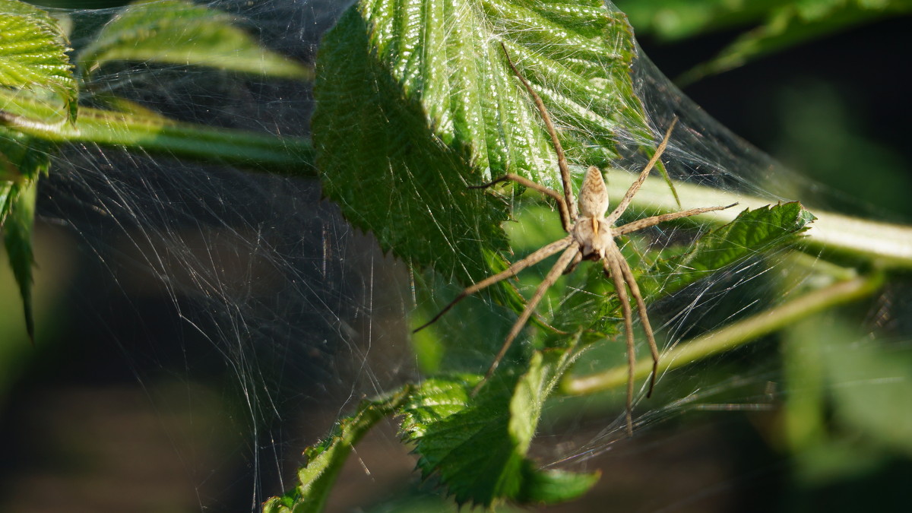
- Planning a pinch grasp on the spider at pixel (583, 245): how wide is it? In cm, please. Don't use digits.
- Four centimetres.
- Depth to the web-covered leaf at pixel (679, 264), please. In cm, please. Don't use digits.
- Nine centimetres.
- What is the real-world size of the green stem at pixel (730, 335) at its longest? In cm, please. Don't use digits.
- Four centimetres.
